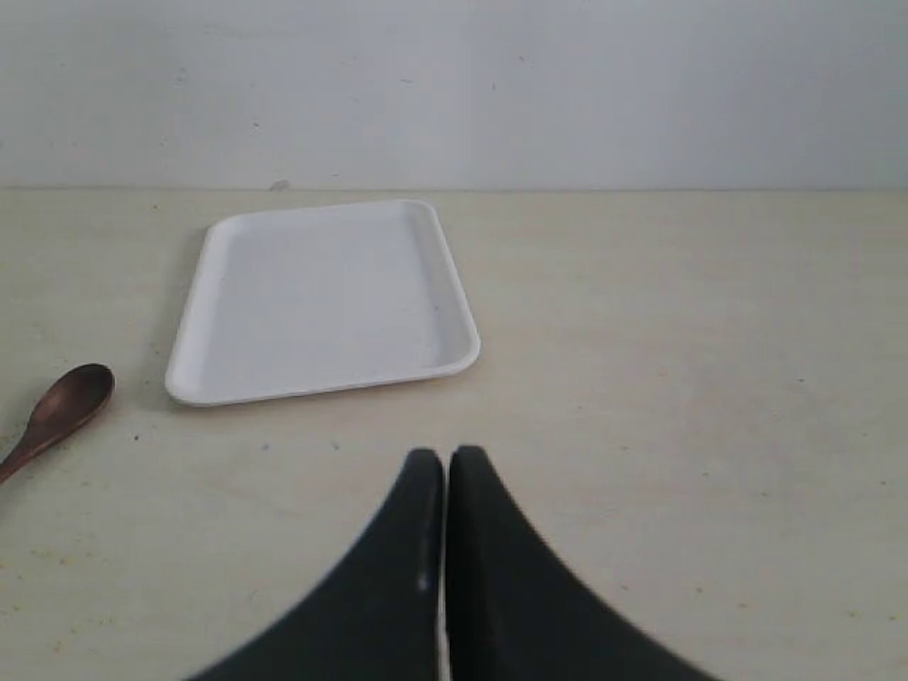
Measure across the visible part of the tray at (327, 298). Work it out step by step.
True size: about 19.5 cm
Edge pixels: (183, 315), (458, 281)
Size in pixels = sqrt((458 - 183)^2 + (315 - 281)^2) = 277 px
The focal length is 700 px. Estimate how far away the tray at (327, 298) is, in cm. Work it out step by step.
Distance = focal length * true size / size in pixels = 700 * 19.5 / 277 = 49.3 cm
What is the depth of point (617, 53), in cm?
59.5
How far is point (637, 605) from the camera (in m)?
0.306
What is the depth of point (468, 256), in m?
0.572
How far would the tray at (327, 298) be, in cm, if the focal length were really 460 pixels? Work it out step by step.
Distance = focal length * true size / size in pixels = 460 * 19.5 / 277 = 32.4 cm
